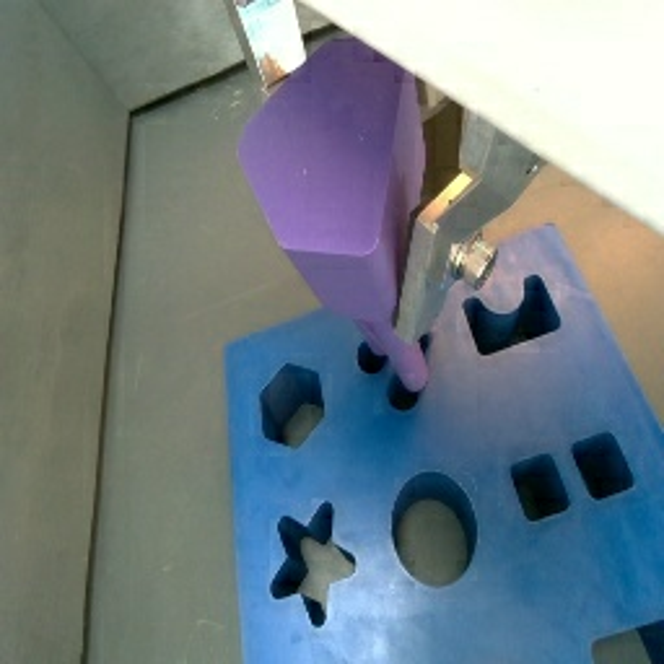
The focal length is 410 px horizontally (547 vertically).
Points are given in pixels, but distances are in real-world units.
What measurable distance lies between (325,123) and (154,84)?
445mm

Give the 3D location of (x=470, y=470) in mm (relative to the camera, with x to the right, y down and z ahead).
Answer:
(78, 55, 216)

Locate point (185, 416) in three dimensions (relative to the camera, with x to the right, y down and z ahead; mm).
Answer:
(-110, 49, 322)

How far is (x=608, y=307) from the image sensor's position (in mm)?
286

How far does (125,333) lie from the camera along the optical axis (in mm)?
368

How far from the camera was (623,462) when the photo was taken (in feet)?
0.672

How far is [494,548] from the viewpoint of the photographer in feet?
0.658

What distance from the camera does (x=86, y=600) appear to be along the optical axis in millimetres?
278

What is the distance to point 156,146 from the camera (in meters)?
0.466

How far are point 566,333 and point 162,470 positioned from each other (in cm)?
28.6

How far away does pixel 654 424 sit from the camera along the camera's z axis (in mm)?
207

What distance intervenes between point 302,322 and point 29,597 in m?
0.219

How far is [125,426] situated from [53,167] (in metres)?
0.214

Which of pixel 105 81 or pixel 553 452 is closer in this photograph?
pixel 553 452

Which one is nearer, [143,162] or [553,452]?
[553,452]

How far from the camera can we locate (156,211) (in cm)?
42.3

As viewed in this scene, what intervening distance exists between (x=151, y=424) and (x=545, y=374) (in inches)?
11.19

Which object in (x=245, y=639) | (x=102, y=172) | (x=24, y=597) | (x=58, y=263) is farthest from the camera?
(x=102, y=172)

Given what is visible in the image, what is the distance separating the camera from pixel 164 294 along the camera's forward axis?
0.376 metres

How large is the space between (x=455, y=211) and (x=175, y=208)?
37.1 centimetres

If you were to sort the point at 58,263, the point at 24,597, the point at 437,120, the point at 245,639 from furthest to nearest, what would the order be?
the point at 58,263 > the point at 437,120 > the point at 24,597 > the point at 245,639

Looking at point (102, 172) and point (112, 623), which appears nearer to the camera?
point (112, 623)

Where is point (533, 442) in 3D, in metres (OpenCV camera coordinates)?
(0.112, 0.043, 0.216)
